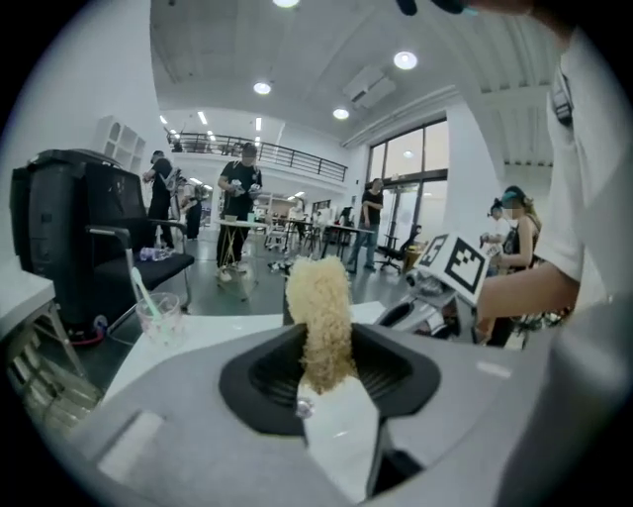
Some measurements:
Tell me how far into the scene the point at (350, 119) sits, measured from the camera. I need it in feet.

16.7 feet.

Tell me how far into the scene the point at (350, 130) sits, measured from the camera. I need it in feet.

18.7 feet.

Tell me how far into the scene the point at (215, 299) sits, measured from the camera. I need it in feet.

3.8 feet.

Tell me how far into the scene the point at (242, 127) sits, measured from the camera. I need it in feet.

16.6 feet.

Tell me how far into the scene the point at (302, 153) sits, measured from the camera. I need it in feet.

18.8 feet.

